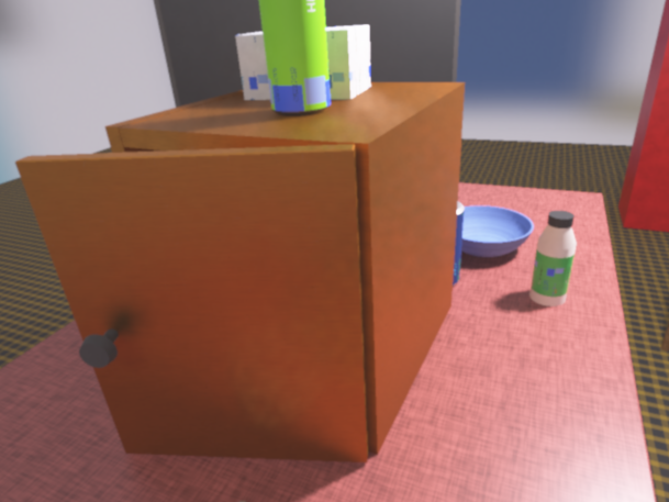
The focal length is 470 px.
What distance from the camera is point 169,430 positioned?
0.437 m

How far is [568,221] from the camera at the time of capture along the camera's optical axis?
588mm

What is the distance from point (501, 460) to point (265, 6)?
44.2 cm

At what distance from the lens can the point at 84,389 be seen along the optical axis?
549mm

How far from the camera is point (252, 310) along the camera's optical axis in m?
0.365

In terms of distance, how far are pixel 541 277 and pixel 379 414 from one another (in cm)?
33.0

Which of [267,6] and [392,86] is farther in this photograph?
[392,86]

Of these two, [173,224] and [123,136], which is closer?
[173,224]

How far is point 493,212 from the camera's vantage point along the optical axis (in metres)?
0.837

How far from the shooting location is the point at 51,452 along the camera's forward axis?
1.542 ft

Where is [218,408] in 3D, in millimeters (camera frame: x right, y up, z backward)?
(-104, -140, -418)

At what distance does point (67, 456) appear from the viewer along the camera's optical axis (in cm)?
46.4

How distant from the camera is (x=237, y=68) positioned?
794 mm

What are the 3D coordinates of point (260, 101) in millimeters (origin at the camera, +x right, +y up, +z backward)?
(-77, 156, -490)

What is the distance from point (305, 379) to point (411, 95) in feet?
0.962

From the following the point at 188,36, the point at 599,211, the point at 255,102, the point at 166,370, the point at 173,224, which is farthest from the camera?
the point at 599,211

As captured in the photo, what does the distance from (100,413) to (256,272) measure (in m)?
0.303
